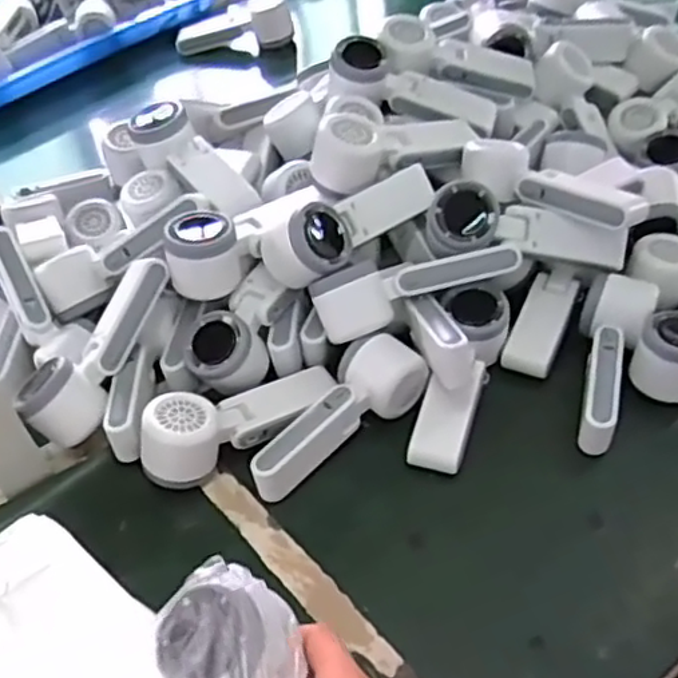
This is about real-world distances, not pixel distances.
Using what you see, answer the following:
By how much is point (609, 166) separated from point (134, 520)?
0.503 meters

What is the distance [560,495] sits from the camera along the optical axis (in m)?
0.578

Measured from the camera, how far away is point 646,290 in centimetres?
65.5

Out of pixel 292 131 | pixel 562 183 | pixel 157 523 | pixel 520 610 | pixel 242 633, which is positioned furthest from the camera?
pixel 292 131

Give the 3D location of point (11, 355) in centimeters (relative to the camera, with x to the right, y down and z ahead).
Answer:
(-28.6, 1.6, 68.5)

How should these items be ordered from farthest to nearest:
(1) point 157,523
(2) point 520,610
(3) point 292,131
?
(3) point 292,131 > (1) point 157,523 > (2) point 520,610

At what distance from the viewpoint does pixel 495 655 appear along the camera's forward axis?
1.617 ft

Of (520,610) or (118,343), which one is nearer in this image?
(520,610)

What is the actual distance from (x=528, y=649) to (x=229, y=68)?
93.2cm

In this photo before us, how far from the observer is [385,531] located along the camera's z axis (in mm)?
560

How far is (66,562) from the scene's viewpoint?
507mm

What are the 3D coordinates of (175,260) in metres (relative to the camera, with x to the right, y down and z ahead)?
(-0.132, -0.061, 0.642)

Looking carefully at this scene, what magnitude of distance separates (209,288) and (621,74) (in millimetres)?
525

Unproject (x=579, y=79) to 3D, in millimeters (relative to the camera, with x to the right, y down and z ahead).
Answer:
(247, -262, 830)

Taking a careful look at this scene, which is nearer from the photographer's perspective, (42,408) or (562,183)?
(42,408)

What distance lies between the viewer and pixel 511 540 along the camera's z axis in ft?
1.820

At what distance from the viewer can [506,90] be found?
810 mm

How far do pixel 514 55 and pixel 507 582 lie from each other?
1.840 ft

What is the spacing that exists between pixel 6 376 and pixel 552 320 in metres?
0.471

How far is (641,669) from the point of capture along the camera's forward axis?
48.7 centimetres

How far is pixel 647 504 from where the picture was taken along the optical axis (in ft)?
1.879

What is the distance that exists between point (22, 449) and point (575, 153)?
1.832 feet
